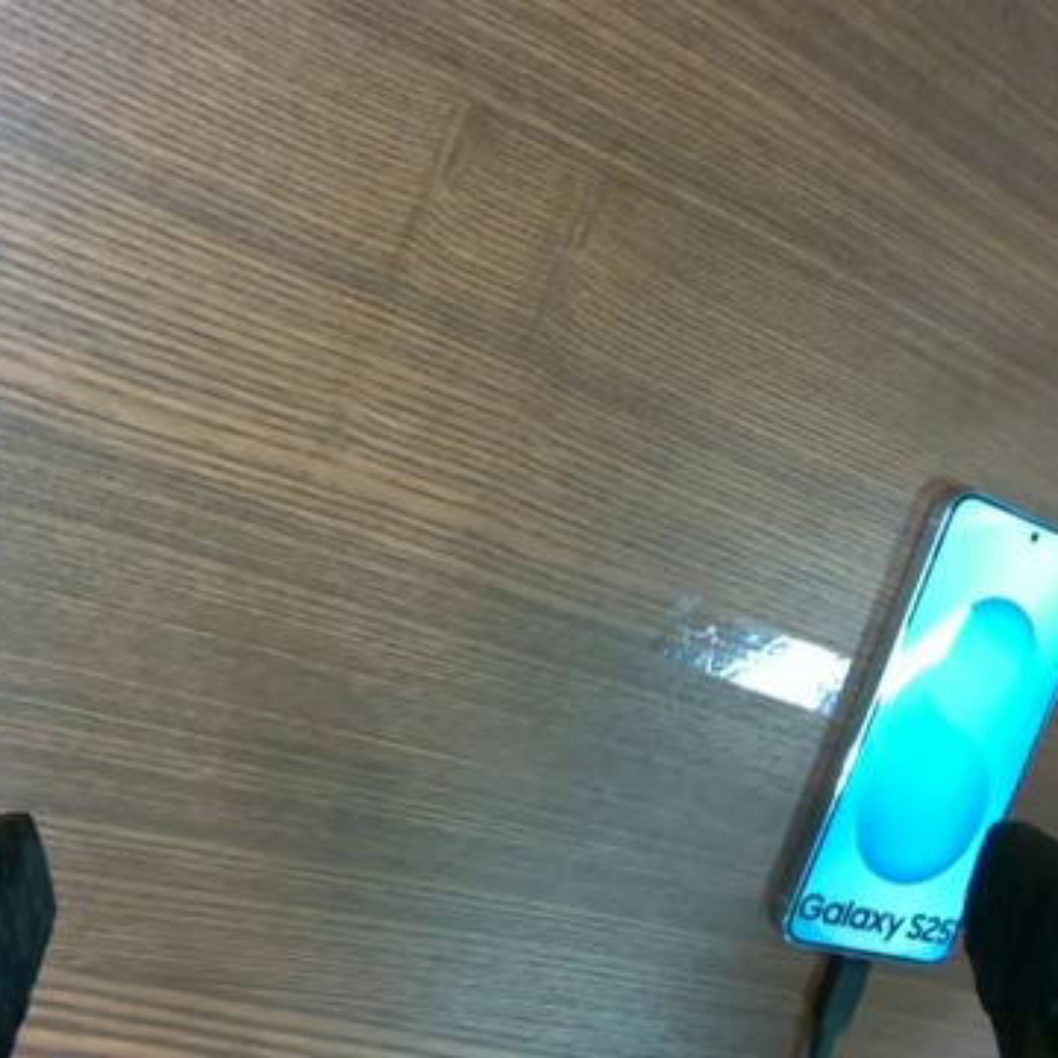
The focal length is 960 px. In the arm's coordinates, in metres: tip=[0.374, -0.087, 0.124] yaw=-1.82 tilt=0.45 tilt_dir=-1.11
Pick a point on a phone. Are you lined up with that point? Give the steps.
Phone: pixel (1003, 589)
Spot straight below the gripper: (318, 579)
Gap right in the picture ≈ 0.202 m
Gap up in the picture ≈ -0.014 m
Picture right, in the arm's axes = (cos(yaw), sin(yaw)) = (cos(-1.82), sin(-1.82)) = (-0.247, -0.969)
Picture up, in the arm's axes = (-sin(yaw), cos(yaw)) = (0.969, -0.247)
Move = gap right · picture right + gap up · picture up = 0.202 · (-0.247, -0.969) + (-0.014) · (0.969, -0.247) = (-0.063, -0.192) m
Target = tip + move = (0.374, -0.087) + (-0.063, -0.192) = (0.311, -0.279) m
Distance to move = √((-0.063)² + (-0.192)²) = 0.202 m
Lined up (within 0.02 m)? 0.202 ≥ 0.02, so no
